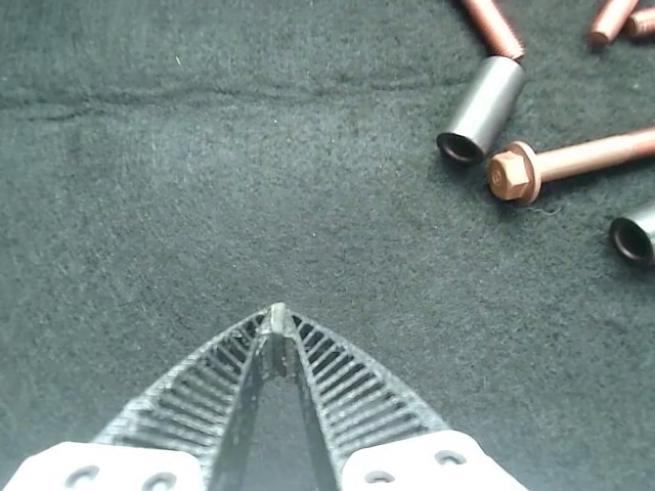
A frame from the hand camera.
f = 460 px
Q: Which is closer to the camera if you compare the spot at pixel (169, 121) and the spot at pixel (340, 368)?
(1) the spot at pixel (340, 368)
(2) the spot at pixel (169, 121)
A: 1
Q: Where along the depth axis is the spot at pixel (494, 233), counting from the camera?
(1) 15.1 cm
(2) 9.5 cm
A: 1
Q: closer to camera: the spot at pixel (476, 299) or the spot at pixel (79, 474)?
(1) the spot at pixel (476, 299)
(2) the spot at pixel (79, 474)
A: 2
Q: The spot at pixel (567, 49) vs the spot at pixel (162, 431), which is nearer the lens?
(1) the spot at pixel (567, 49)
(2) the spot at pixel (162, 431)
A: 2
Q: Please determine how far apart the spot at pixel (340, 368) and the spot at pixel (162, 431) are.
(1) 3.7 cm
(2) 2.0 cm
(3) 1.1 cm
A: 1
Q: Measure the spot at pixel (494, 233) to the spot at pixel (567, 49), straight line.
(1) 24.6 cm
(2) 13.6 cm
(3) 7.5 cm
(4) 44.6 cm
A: 3
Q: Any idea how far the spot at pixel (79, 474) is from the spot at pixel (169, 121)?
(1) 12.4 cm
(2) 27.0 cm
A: 1
